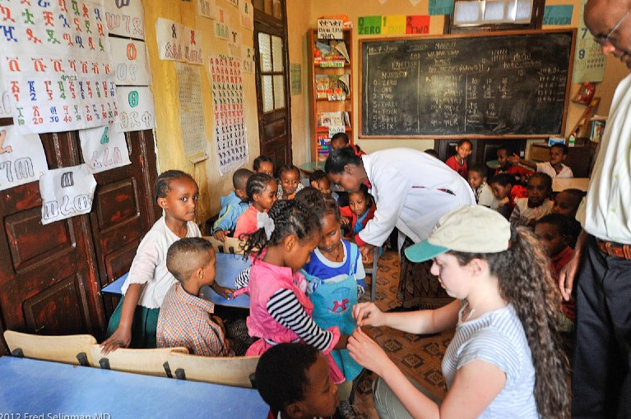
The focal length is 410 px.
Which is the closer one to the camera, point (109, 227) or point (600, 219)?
point (600, 219)

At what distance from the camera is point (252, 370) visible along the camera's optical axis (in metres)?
1.33

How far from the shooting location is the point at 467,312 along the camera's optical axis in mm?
1203

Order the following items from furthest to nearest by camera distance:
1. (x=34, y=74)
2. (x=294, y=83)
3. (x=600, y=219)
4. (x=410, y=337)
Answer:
1. (x=294, y=83)
2. (x=410, y=337)
3. (x=34, y=74)
4. (x=600, y=219)

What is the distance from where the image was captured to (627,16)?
1.30m

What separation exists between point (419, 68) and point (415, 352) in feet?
13.8

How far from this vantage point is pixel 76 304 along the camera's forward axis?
6.74 feet

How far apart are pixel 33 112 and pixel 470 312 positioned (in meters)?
1.85

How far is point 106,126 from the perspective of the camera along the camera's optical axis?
84.8 inches

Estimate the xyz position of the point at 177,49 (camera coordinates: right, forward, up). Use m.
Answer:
(-0.90, 2.66, 1.04)

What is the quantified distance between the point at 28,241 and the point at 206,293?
0.80 meters

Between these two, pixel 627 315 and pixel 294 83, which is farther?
pixel 294 83

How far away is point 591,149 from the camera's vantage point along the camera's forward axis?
4.34 metres

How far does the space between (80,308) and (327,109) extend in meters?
4.62

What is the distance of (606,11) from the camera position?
1330 millimetres

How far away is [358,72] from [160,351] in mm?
5179

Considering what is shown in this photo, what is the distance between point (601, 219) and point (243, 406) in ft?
4.46

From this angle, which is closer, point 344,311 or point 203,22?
point 344,311

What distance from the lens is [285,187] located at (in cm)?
367

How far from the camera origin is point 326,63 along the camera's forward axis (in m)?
5.58

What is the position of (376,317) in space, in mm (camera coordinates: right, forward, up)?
(216, 1459, -385)

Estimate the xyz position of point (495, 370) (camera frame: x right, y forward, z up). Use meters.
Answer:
(0.44, 1.01, -0.40)

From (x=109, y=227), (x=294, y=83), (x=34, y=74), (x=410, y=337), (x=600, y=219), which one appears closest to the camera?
(x=600, y=219)
